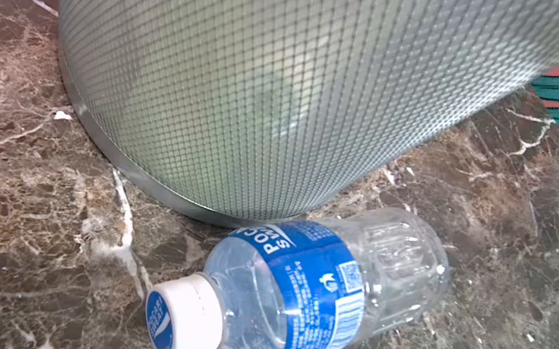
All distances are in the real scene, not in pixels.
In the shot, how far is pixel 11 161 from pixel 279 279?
14.2 centimetres

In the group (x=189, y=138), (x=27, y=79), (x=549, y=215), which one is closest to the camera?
(x=189, y=138)

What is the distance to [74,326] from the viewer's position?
0.155 m

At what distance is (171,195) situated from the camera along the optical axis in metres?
0.205

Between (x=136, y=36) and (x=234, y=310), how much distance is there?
110 millimetres

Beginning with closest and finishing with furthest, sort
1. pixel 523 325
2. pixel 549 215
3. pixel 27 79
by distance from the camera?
1. pixel 27 79
2. pixel 523 325
3. pixel 549 215

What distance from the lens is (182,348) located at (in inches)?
5.46

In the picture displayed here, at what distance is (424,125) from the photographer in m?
0.175

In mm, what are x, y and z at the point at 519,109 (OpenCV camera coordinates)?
(287, -70, 583)

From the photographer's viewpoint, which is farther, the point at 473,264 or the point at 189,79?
the point at 473,264

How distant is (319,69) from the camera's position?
5.45 inches

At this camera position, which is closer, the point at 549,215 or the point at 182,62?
the point at 182,62

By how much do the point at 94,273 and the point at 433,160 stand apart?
33.1cm

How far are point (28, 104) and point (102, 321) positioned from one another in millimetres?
118

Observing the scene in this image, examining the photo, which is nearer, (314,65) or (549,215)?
(314,65)

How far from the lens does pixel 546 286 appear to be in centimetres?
41.5

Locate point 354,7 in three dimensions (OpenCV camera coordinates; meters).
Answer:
(0.019, -0.043, 0.123)

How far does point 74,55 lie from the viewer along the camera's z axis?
0.605 feet

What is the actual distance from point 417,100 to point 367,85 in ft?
0.068

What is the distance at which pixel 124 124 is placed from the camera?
0.595 feet

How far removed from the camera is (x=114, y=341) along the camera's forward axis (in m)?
0.162

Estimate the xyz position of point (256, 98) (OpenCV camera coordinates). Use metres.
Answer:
(-0.010, -0.026, 0.150)

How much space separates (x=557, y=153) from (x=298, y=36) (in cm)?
55.9
